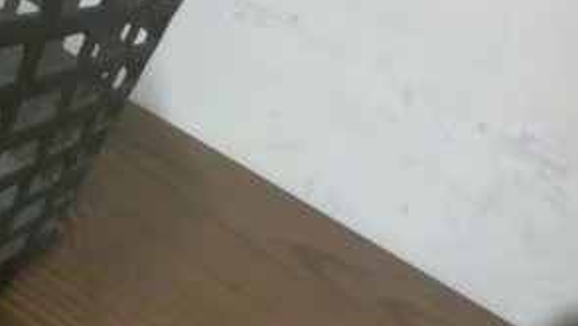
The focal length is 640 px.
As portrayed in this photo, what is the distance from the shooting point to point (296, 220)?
59.7 centimetres

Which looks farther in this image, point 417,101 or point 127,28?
point 417,101

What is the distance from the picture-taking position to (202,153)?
2.041ft

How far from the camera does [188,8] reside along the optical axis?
1.999ft

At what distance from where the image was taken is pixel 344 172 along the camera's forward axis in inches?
24.61

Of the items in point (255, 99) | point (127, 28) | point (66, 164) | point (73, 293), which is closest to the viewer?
point (127, 28)

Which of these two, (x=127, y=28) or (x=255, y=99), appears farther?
(x=255, y=99)

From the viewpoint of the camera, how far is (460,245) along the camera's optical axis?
0.624 m

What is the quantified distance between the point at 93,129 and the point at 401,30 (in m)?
0.355

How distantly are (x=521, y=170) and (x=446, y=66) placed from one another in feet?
0.366

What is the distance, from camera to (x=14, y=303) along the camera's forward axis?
0.327 metres

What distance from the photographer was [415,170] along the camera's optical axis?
0.612m

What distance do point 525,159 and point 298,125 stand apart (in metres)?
0.196

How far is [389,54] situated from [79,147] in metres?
0.360

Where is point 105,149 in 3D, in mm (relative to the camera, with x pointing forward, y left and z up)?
(532, 156, 12)

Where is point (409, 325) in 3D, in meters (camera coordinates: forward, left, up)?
(0.532, -0.095, -0.132)

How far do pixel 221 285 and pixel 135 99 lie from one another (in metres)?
0.274

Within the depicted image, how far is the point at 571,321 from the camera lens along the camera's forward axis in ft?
2.046

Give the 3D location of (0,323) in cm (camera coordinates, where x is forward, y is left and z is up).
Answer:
(31.0, 15.0, -8.3)

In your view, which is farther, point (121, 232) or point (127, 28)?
point (121, 232)

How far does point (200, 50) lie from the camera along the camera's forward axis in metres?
0.619

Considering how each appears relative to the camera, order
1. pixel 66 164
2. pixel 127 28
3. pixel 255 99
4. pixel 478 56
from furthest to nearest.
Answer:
pixel 255 99 → pixel 478 56 → pixel 66 164 → pixel 127 28

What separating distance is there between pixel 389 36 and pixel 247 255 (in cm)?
22.9
